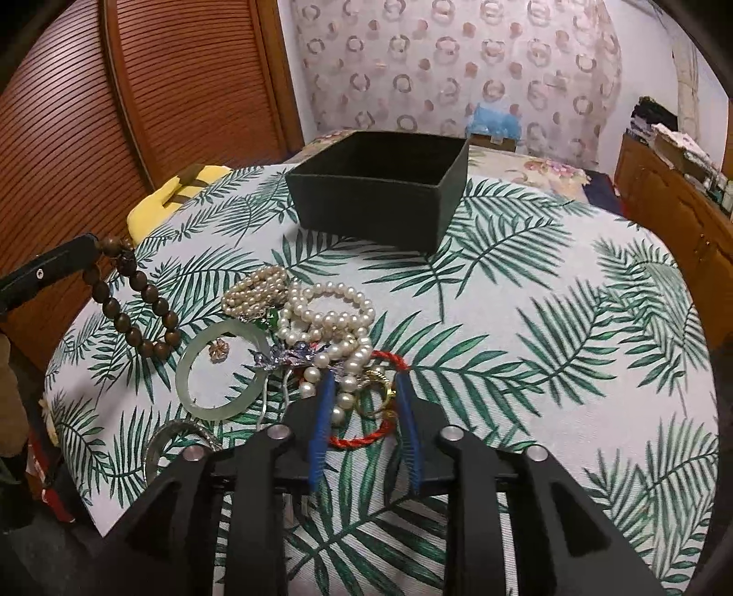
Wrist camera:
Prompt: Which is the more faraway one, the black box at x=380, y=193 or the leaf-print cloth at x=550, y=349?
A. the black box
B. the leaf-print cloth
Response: A. the black box

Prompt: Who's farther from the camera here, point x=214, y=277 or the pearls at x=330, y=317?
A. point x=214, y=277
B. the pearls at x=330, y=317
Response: A. point x=214, y=277

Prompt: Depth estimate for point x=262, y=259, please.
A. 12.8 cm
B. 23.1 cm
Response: B. 23.1 cm

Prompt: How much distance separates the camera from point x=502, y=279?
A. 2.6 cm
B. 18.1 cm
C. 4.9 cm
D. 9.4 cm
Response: B. 18.1 cm

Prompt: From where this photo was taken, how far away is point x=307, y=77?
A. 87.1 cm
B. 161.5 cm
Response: B. 161.5 cm

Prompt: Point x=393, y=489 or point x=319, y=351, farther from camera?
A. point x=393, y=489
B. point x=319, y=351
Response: B. point x=319, y=351

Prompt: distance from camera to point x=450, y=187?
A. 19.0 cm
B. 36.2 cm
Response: A. 19.0 cm

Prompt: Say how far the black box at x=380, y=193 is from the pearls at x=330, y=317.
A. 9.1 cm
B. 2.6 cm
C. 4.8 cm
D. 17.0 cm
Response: A. 9.1 cm

